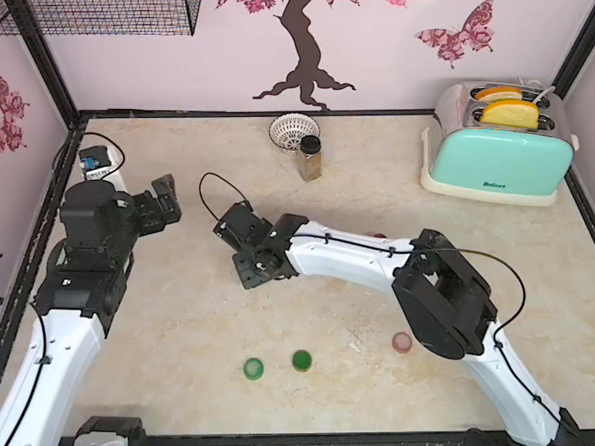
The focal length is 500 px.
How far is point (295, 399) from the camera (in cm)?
82.2
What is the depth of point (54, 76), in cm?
114.0
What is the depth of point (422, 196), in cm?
107.8
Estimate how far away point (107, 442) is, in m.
0.623
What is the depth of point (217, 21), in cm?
108.3
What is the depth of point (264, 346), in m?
0.878
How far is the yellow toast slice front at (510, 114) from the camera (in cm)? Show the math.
Opposite edges: (480, 114), (539, 114)
Physical span ≈ 10.7 cm
Apparent span = 539 − 480 = 59 px
Depth = focal length × physical span ÷ apparent span = 500 × 10.7 ÷ 59 = 90.7 cm
